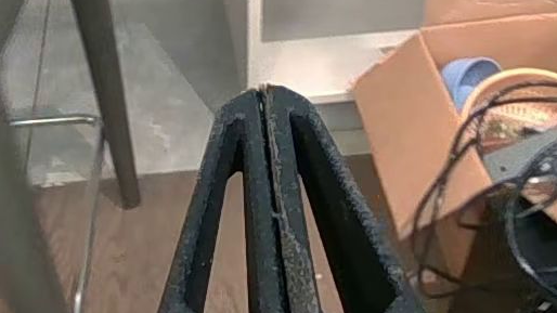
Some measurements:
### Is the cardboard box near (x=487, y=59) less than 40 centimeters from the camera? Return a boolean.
false

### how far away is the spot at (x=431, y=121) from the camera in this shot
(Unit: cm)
85.8 centimeters

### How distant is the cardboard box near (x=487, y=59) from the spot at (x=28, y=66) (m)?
0.791 meters

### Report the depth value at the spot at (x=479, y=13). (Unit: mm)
966 millimeters

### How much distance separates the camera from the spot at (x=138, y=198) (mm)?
1003 millimeters

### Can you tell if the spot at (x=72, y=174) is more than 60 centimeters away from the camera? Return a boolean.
true

